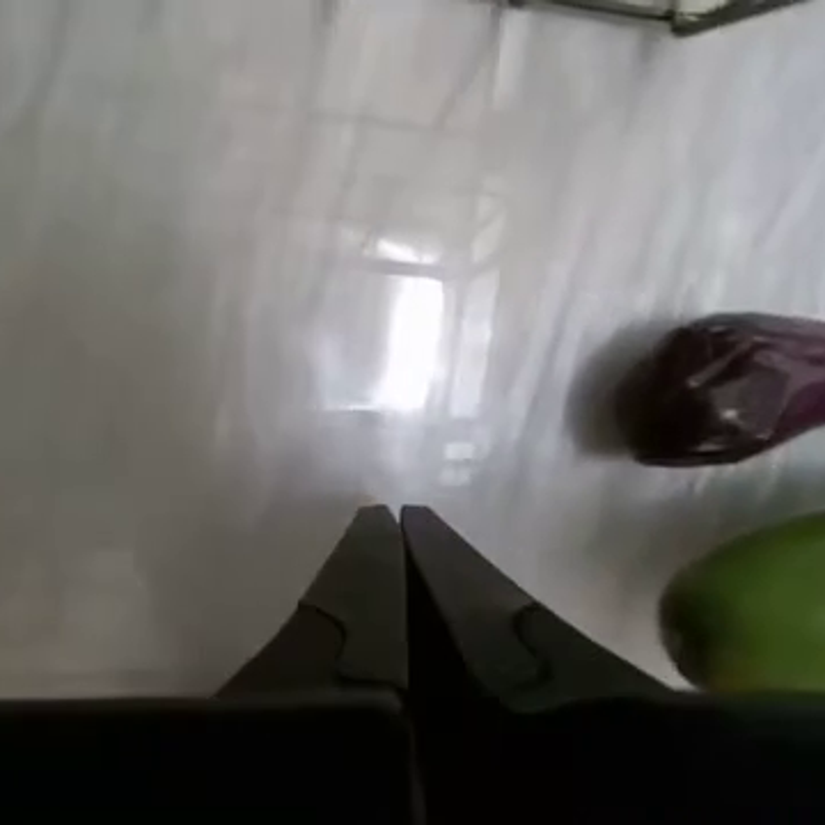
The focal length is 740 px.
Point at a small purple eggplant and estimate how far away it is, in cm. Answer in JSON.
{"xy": [752, 376], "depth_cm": 11.5}
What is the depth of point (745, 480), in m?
0.14
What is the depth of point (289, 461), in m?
0.13
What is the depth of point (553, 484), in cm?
13.3
